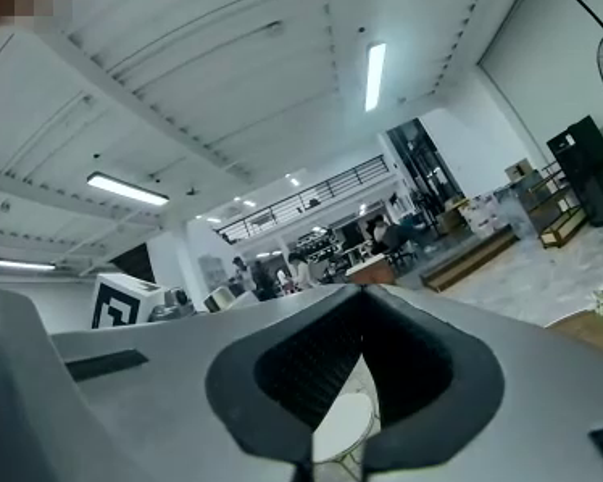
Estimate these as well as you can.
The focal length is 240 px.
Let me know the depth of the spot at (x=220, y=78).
roughly 197 centimeters
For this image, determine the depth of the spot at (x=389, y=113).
roughly 377 centimeters
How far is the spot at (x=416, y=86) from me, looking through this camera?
roughly 316 centimeters
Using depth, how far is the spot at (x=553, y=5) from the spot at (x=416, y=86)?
roughly 246 centimeters
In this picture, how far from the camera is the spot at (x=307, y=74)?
roughly 227 centimeters
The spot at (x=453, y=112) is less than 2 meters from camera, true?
nope
